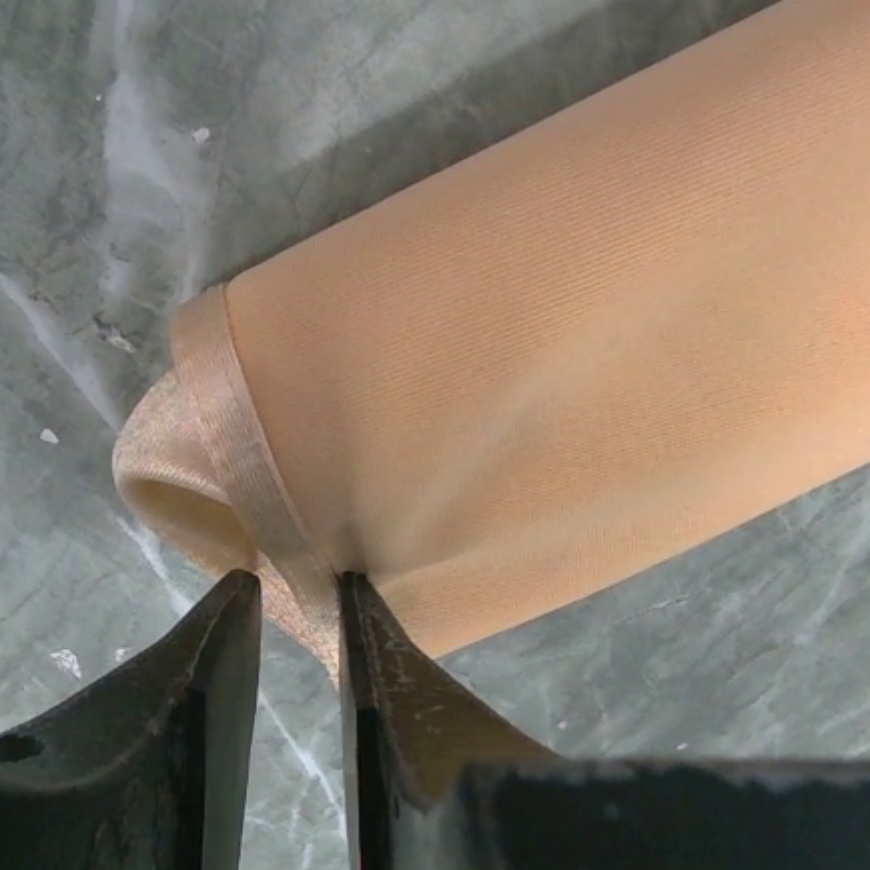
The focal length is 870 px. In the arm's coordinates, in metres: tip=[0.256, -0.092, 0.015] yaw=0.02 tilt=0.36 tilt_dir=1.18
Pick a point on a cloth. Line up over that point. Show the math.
Cloth: pixel (786, 251)
Spot straight below the gripper: (297, 587)
Offset right in the picture: about 0.062 m
Offset up in the picture: about 0.062 m
Picture right, in the arm's axes = (cos(yaw), sin(yaw)) = (cos(0.02), sin(0.02)) = (1.000, 0.020)
Picture up, in the arm's axes = (-sin(yaw), cos(yaw)) = (-0.020, 1.000)
Move = offset right * picture right + offset up * picture up = 0.062 * (1.000, 0.020) + 0.062 * (-0.020, 1.000) = (0.061, 0.063) m
New position = tip + move = (0.256, -0.092) + (0.061, 0.063) = (0.317, -0.029) m
Distance to move = sqrt(0.061^2 + 0.063^2) = 0.088 m
Lined up before moving (within 0.02 m)? 0.088 >= 0.02, so no
